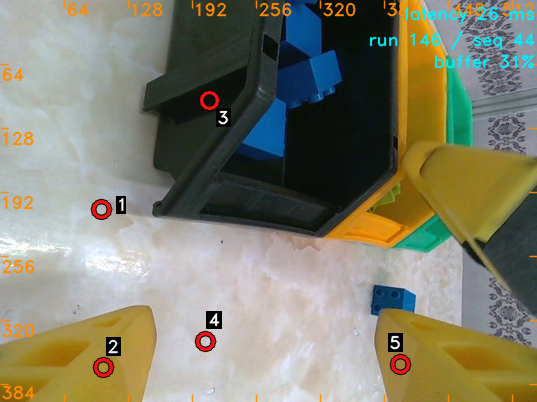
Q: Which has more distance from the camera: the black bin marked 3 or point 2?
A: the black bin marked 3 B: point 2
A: A
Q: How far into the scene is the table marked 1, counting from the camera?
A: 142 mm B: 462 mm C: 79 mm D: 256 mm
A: A
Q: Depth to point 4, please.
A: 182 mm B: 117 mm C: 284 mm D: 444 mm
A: A
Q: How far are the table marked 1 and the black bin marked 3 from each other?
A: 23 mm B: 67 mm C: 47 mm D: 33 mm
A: B
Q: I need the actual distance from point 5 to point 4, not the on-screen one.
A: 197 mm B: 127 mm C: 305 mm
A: B
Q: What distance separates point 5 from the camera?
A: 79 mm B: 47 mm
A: A
